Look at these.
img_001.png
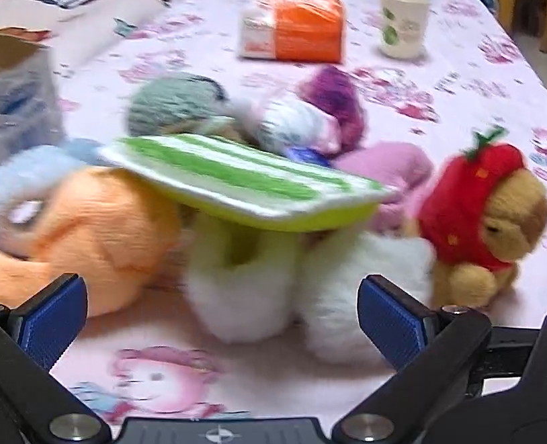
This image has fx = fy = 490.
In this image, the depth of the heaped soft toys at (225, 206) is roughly 16.7 cm.
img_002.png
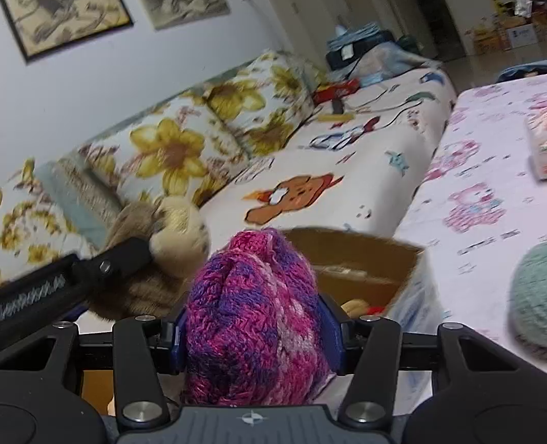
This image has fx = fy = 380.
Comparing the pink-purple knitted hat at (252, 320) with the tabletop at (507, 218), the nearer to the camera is the pink-purple knitted hat.
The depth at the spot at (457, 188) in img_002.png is 38.1 cm.
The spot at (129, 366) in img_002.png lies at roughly 7.0 cm from the camera.
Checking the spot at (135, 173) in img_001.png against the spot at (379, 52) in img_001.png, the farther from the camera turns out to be the spot at (379, 52) in img_001.png.
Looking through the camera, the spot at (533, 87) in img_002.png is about 53.8 cm away.
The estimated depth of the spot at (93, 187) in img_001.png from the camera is 18.9 cm.
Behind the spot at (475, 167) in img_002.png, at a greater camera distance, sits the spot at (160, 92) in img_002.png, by 97.4 cm.
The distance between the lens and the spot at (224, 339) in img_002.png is 9.4 cm.
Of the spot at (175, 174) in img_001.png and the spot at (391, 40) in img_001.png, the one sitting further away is the spot at (391, 40) in img_001.png.
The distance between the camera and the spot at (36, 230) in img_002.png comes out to 79.2 cm.
